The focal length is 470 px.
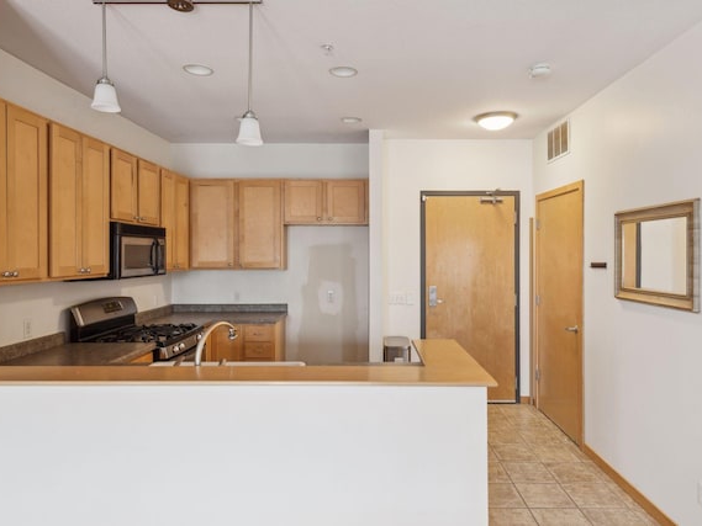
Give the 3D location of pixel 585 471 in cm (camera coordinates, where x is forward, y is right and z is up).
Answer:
(332, 166, -148)

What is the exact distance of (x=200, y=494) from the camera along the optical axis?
186 cm

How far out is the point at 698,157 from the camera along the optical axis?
2.32 m

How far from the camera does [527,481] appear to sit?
3195 millimetres

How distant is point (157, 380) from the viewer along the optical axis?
73.9 inches

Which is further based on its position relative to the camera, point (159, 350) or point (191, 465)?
point (159, 350)

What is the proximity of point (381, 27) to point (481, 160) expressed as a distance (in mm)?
2583

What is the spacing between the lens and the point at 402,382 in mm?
1846

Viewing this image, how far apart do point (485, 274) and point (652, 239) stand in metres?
2.03

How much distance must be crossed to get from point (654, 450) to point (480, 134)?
3.01 meters

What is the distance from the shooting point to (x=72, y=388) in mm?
1867

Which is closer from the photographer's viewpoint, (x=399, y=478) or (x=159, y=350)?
(x=399, y=478)

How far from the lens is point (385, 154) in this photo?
4695 mm

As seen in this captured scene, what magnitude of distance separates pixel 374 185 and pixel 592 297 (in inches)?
78.7

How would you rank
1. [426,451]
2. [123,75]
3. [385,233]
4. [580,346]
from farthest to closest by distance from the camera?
[385,233], [580,346], [123,75], [426,451]

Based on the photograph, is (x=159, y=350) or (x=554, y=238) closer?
(x=159, y=350)

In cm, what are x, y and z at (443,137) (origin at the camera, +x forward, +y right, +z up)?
(462, 91, 124)

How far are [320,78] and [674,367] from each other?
2700 millimetres

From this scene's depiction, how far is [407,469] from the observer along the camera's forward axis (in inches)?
73.5

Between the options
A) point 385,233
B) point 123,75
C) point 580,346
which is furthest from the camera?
point 385,233

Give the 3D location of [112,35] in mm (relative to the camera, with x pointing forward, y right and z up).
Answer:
(2519, -1263, 1212)

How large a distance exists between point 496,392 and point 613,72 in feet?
10.2

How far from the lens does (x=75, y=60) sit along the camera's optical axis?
2845 millimetres
